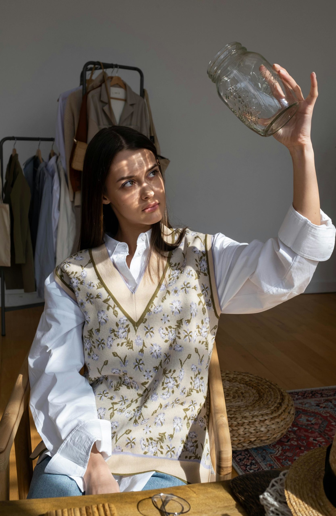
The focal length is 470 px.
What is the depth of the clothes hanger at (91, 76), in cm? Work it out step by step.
Edge pixels: (95, 67), (86, 86)
True size ≈ 14.6 cm
Size in the image = √((95 - 86)² + (86 - 67)²) = 21 px
Depth = focal length × true size / size in the image = 470 × 14.6 / 21 = 326.8 cm
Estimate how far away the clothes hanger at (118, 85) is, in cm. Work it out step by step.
Edge pixels: (118, 65), (117, 100)
True size ≈ 22.9 cm
Size in the image = √((118 - 117)² + (100 - 65)²) = 35 px
Depth = focal length × true size / size in the image = 470 × 22.9 / 35 = 307.5 cm
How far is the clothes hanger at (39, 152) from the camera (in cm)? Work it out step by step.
Edge pixels: (39, 139), (42, 162)
True size ≈ 17.6 cm
Size in the image = √((42 - 39)² + (162 - 139)²) = 23 px
Depth = focal length × true size / size in the image = 470 × 17.6 / 23 = 359.7 cm
